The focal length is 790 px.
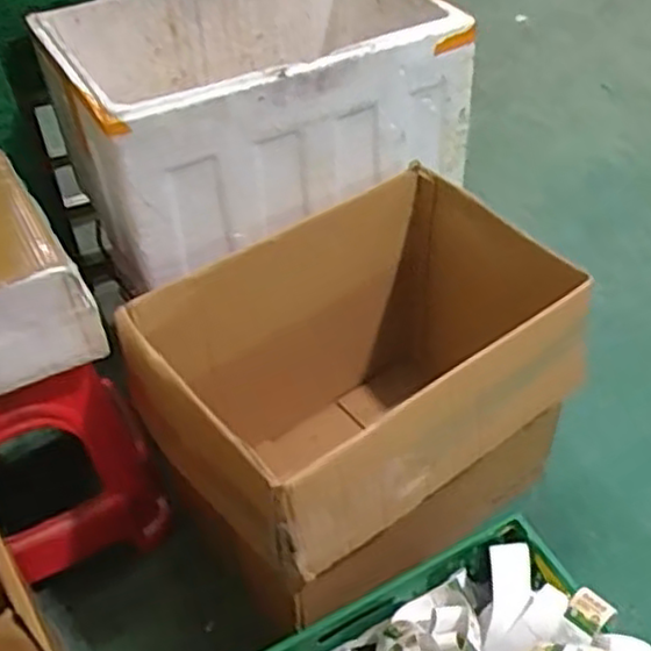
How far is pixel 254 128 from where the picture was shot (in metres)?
1.237

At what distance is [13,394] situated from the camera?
1.148 meters

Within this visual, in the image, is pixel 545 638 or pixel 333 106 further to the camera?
pixel 333 106

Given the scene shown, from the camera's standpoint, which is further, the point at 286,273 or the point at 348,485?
the point at 286,273

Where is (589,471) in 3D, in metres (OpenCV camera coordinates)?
(0.504, 0.278, 1.473)

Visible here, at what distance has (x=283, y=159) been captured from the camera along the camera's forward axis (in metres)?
1.314

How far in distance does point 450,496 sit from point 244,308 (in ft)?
1.550

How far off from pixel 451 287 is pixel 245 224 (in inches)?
15.71

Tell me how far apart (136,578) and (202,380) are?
35.9cm

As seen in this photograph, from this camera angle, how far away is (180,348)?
1317 mm

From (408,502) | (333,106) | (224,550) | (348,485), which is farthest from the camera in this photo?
(224,550)

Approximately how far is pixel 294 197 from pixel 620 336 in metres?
0.772

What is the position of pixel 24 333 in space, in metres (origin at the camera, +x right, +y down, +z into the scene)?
(-0.388, 0.009, 1.062)

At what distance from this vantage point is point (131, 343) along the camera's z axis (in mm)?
1109

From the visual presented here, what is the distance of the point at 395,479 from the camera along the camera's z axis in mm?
1070

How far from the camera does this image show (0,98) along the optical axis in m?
1.404

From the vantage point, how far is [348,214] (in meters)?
1.304

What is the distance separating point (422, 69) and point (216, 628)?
97.9 centimetres

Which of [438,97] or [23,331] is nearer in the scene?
[23,331]

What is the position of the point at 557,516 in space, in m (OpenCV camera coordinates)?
(0.426, 0.350, 1.425)

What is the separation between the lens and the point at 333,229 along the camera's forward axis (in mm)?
1304

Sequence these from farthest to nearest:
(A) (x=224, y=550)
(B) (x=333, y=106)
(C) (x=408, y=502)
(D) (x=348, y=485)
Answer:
(A) (x=224, y=550) → (B) (x=333, y=106) → (C) (x=408, y=502) → (D) (x=348, y=485)

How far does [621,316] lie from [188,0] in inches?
43.02
